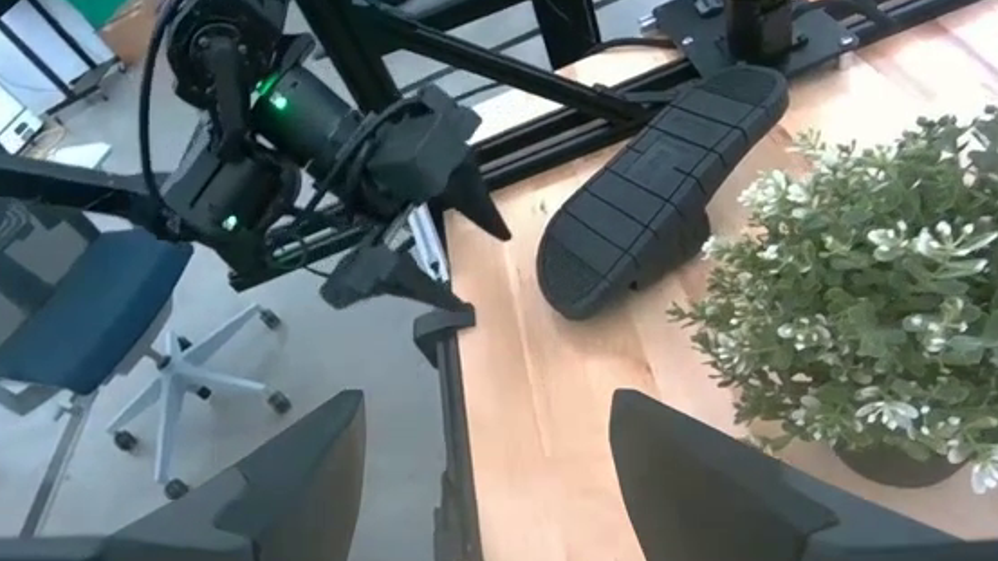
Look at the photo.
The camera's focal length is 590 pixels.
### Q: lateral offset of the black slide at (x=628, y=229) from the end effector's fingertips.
13.3 cm right, approximately.

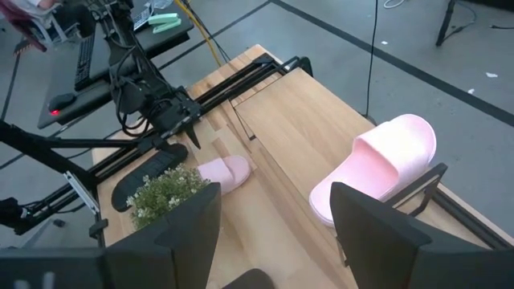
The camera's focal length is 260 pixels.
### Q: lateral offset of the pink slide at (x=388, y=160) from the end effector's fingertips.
19.0 cm right, approximately.

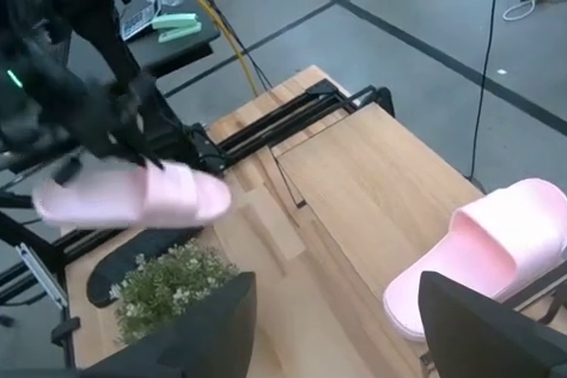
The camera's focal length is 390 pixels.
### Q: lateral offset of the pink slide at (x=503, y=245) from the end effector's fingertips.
18.7 cm right, approximately.

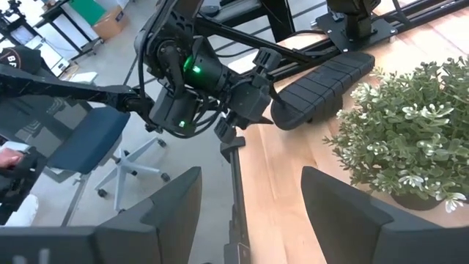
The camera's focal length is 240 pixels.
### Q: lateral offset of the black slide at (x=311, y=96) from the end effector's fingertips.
14.2 cm right, approximately.

